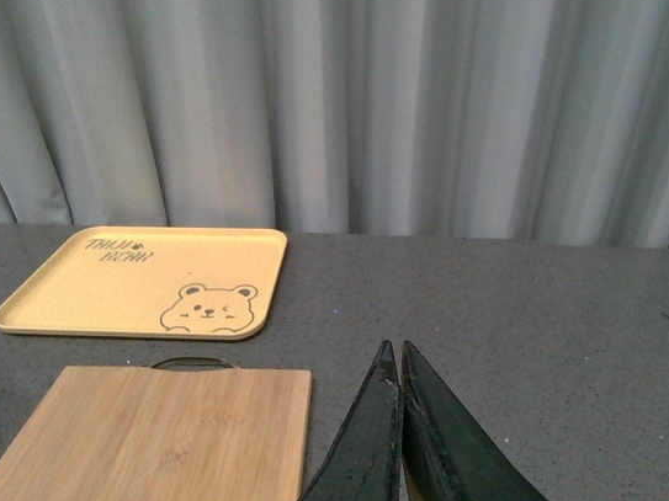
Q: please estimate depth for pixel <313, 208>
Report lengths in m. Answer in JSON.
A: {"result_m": 0.708}
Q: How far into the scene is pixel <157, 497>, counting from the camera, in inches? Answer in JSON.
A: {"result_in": 14.2}
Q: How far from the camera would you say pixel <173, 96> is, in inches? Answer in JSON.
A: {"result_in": 24.7}
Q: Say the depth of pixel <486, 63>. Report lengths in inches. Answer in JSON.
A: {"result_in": 23.9}
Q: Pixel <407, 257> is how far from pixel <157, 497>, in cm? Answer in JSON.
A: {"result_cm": 41.3}
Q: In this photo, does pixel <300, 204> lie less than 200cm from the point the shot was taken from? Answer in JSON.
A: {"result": true}
